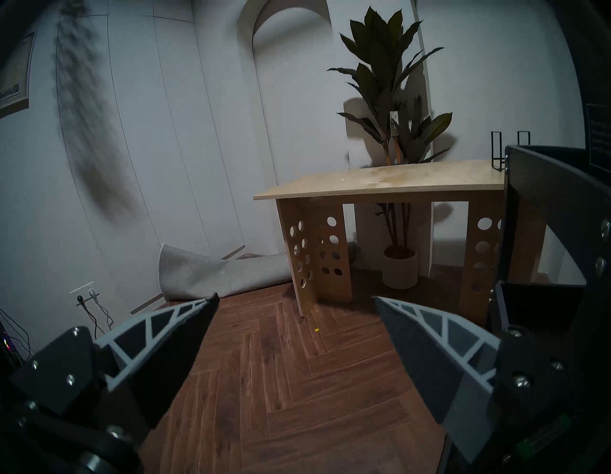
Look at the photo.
(1) Between the spot at pixel (x=457, y=166) and the spot at pixel (x=179, y=196), what's the distance in feet? Leave out the unit.
Solution: 6.0
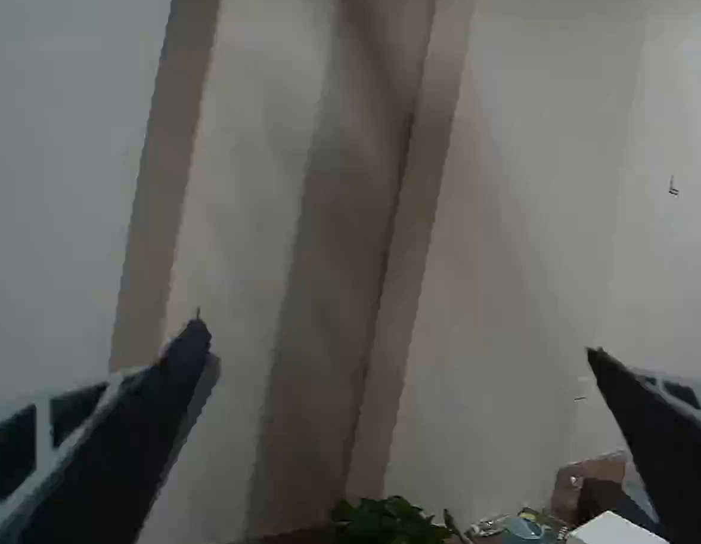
(2) Between the spot at pixel (x=577, y=351) and the spot at pixel (x=501, y=147), what's the distance in feet? Leave out the unit.
Solution: 2.9
